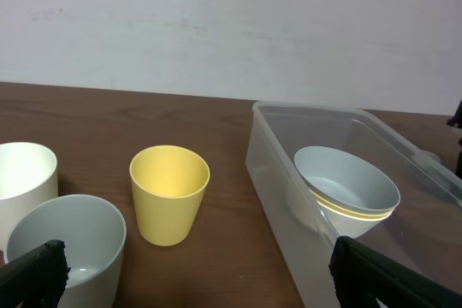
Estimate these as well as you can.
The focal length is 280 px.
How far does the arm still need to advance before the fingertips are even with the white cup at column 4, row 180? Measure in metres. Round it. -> Approx. 0.16m.
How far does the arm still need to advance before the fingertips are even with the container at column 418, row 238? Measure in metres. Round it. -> Approx. 0.17m.
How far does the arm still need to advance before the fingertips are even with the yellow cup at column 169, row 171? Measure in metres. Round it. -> Approx. 0.19m.
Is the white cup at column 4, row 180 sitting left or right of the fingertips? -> That's left.
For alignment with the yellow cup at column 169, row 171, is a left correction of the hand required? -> yep
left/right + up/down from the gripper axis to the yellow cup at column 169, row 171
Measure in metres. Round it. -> You'd move 0.03m to the left and 0.08m down.
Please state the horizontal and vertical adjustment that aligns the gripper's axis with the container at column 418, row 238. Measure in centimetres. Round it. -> The alignment correction needed for the container at column 418, row 238 in the tool frame is 26cm to the right and 15cm down.
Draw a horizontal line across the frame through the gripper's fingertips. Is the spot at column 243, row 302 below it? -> Yep.
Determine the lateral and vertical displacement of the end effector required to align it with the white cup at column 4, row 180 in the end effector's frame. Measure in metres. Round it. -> Move the gripper 0.18m to the left and 0.07m down.
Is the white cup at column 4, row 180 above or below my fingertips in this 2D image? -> In the 2D image, the white cup at column 4, row 180 is above the fingertips.
